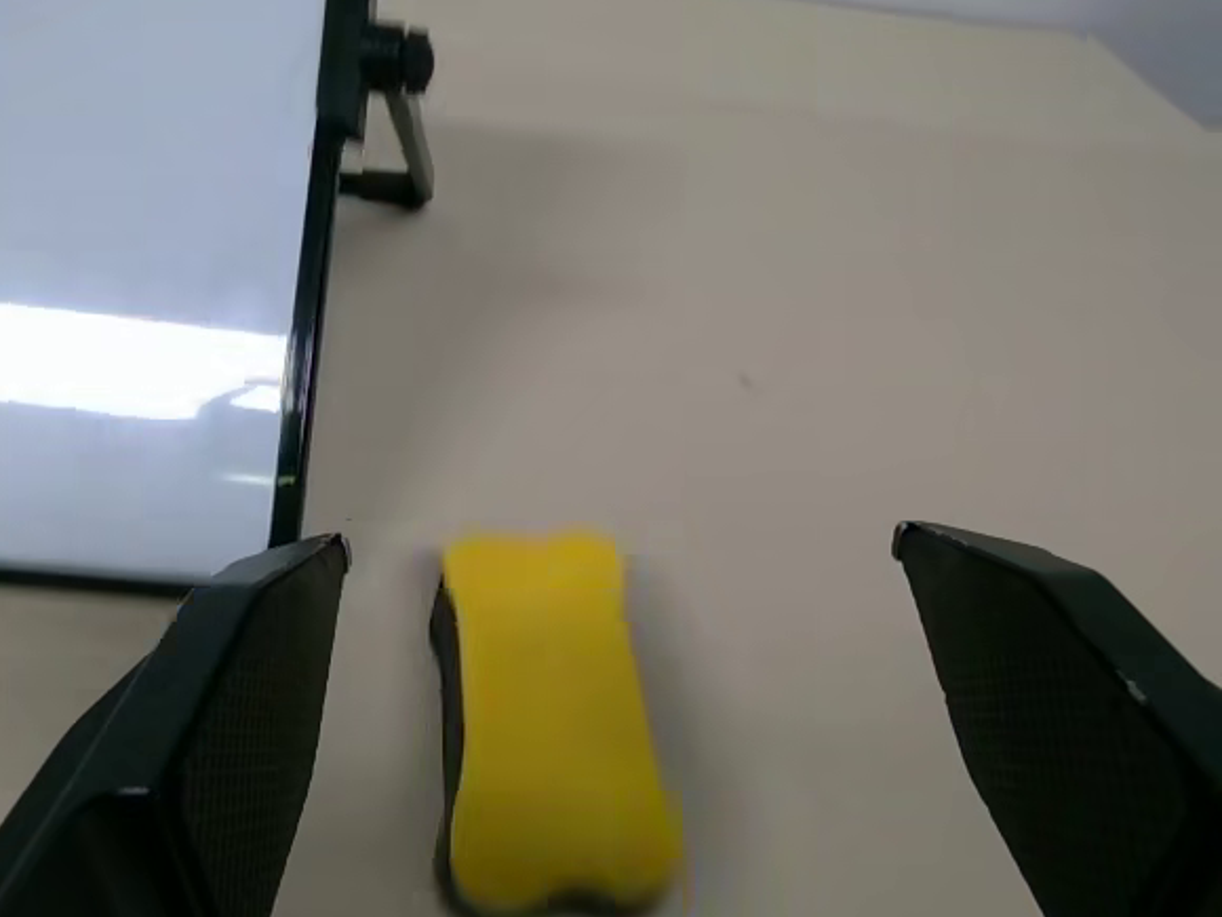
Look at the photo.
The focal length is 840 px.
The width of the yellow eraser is 3.7 centimetres.
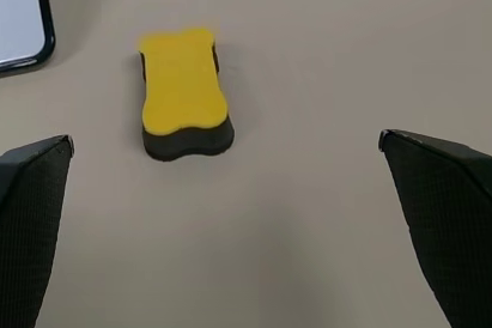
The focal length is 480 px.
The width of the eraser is 3.1 centimetres.
